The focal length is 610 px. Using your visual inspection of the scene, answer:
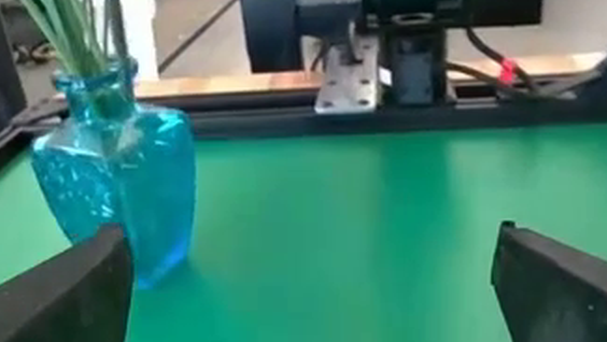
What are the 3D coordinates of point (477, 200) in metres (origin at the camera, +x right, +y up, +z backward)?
(0.110, -0.019, -0.397)

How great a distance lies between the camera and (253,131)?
0.520 meters

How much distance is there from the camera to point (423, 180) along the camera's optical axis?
429mm

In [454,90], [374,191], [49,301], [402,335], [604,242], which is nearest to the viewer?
[49,301]

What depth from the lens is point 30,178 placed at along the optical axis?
19.07 inches

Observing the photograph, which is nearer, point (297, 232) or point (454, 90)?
point (297, 232)

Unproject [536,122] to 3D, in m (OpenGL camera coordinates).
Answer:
(0.183, 0.039, -0.488)

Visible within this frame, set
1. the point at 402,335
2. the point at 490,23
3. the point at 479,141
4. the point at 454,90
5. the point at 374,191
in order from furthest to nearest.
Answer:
the point at 490,23 > the point at 454,90 > the point at 479,141 > the point at 374,191 > the point at 402,335

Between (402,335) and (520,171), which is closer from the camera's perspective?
(402,335)

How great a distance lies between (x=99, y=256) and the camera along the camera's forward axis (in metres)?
0.089

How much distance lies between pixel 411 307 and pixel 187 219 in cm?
13.5

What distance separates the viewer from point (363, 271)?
1.120ft

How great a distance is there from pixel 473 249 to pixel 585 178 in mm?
113

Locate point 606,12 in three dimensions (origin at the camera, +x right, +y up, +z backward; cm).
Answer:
(168.8, 89.3, -345.5)

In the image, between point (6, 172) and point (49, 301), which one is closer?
point (49, 301)

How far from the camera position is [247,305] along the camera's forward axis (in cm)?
32.5

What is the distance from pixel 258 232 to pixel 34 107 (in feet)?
1.083

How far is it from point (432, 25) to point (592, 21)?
129.79 inches

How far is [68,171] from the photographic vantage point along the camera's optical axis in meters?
0.304

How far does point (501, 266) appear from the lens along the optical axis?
0.108 metres

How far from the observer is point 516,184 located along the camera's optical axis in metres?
0.412

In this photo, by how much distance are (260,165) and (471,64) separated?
0.717ft

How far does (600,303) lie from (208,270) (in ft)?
0.960
